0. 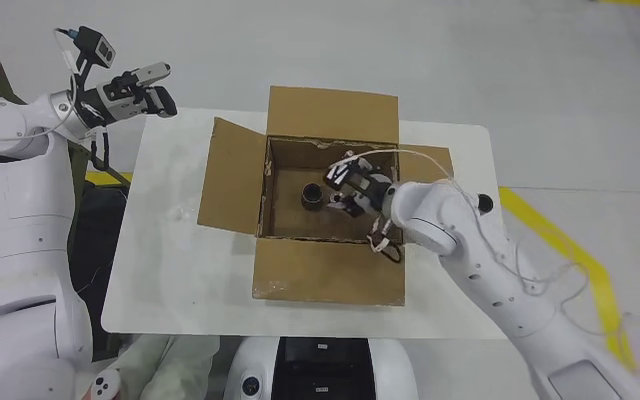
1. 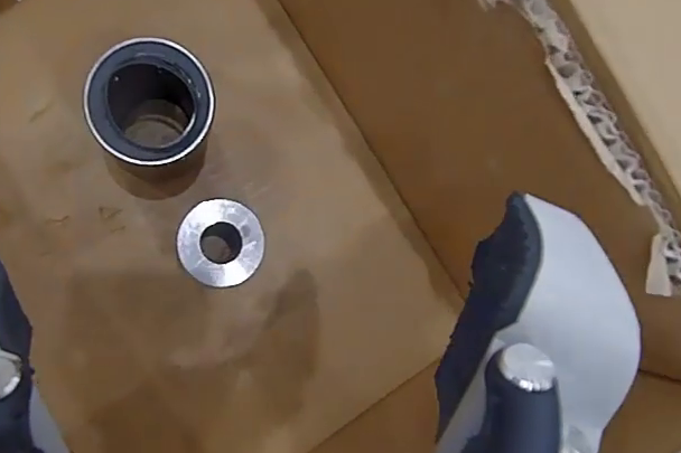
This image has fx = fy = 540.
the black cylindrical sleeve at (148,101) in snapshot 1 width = 5.0 cm
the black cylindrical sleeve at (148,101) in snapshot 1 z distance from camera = 24.0 cm
